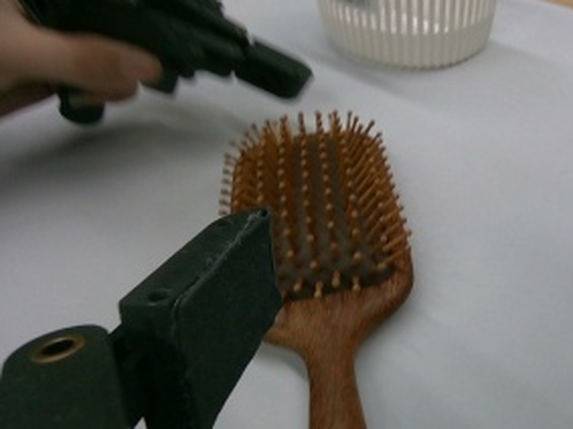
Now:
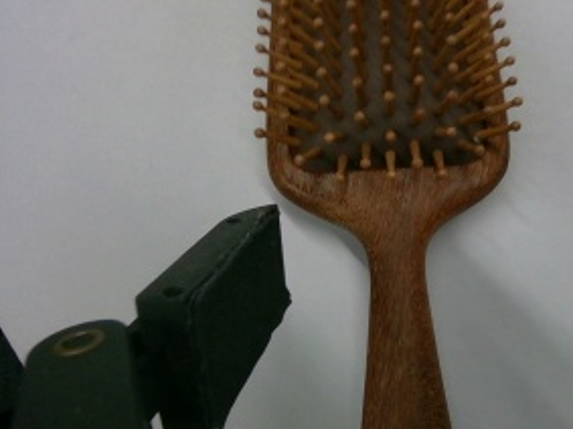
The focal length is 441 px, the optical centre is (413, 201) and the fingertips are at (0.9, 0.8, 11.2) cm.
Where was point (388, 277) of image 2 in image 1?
[322, 378]
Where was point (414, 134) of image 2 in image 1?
[335, 267]
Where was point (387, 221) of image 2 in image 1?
[320, 334]
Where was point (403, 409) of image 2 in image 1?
out of view
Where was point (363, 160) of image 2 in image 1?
[295, 286]
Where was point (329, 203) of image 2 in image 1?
[273, 329]
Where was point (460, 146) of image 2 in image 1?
[373, 271]
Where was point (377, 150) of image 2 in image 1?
[309, 282]
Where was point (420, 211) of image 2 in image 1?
[345, 323]
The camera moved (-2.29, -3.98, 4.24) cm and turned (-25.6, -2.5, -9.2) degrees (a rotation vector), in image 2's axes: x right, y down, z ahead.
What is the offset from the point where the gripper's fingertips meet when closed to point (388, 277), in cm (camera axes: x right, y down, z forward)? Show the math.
Same point in image 1: (322, 378)
Lens distortion: small
Without the rotation = (322, 378) rotated by (25.6, 2.5, 9.2) degrees = (337, 159)
Shift in y = 159 - 277 = -118 px
Pixels from centre = 159 - 201 = -42 px
Depth = (focal length * move down - pixels from centre * move ahead) / shift = (441 * (-3.98) - (-42) * 4.24) / (-118) = (-1755.18 - (-178.08)) / (-118) = -1577.1 / (-118) = 13.4 cm
Right of the camera = (x - centre x) * depth / focal length = (388 - 413) * 13.4 / 441 = -0.8 cm
Down from the camera = (y - centre y) * depth / focal length = (277 - 201) * 13.4 / 441 = 2.3 cm
Offset = (right, down, depth) - fingertips = (-0.8, 2.3, 13.4) - (0.9, 0.8, 11.2) = (-1.7, 1.5, 2.2) cm
Would closing now pinch that exact spot? no
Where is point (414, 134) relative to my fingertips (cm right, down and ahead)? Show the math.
Same point in image 1: (335, 267)
Lens distortion: small
Without the rotation = (335, 267) rotated by (25.6, 2.5, 9.2) degrees = (359, 54)
Shift in y = 54 - 134 = -80 px
Pixels from centre = 54 - 201 = -147 px
Depth = (focal length * move down - pixels from centre * move ahead) / shift = (441 * (-3.98) - (-147) * 4.24) / (-80) = (-1755.18 - (-623.28)) / (-80) = -1131.9 / (-80) = 14.1 cm
Right of the camera = (x - centre x) * depth / focal length = (414 - 413) * 14.1 / 441 = 0.0 cm
Down from the camera = (y - centre y) * depth / focal length = (134 - 201) * 14.1 / 441 = -2.1 cm
Offset = (right, down, depth) - fingertips = (0.0, -2.1, 14.1) - (0.9, 0.8, 11.2) = (-0.9, -2.9, 2.9) cm
Would closing now pinch that exact spot? no
